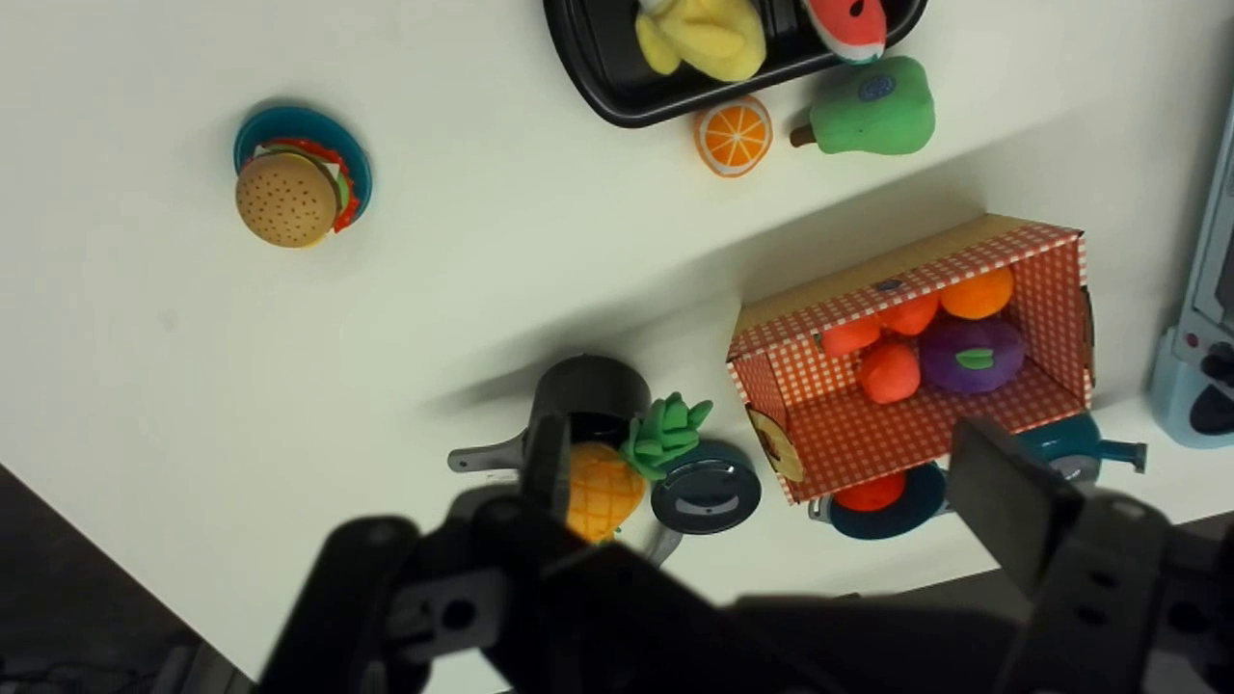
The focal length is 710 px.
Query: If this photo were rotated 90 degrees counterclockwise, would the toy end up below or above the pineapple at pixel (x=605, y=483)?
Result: above
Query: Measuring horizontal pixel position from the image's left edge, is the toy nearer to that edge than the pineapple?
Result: no
